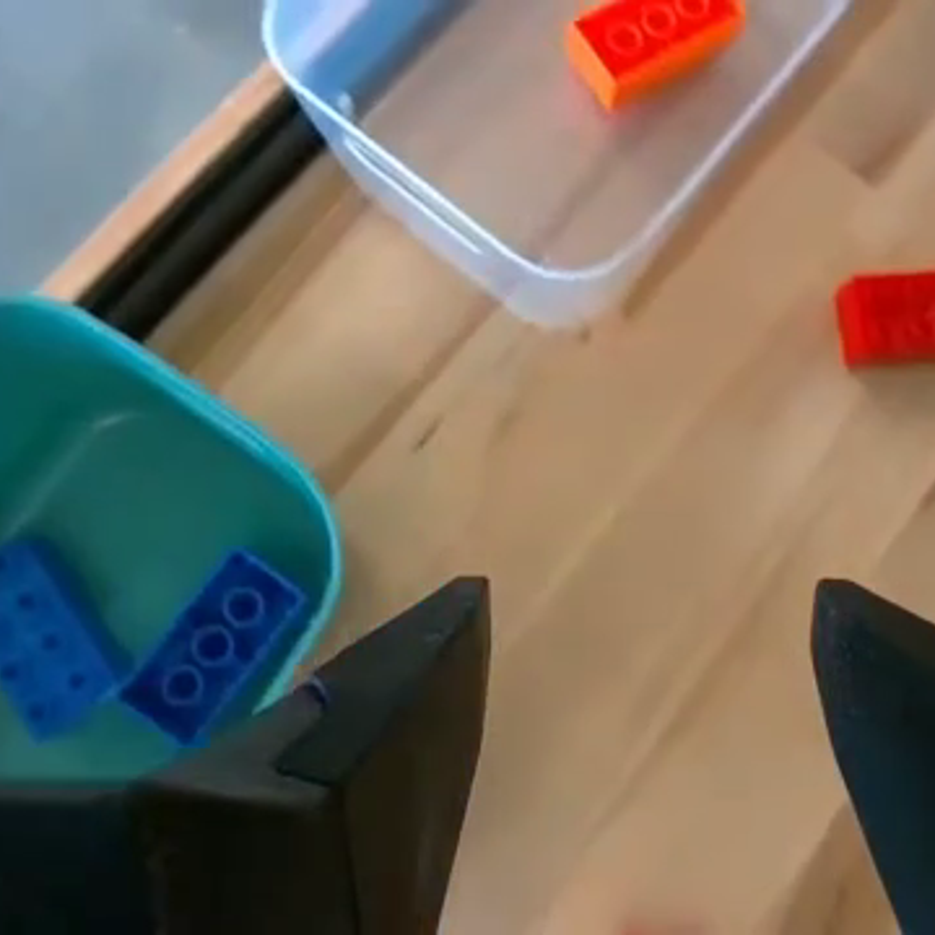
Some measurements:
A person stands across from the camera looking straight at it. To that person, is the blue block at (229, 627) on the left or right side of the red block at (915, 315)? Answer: Right.
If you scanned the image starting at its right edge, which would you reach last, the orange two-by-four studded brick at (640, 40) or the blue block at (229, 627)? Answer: The blue block.
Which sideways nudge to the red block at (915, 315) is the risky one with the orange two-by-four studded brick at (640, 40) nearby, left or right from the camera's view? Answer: Left.
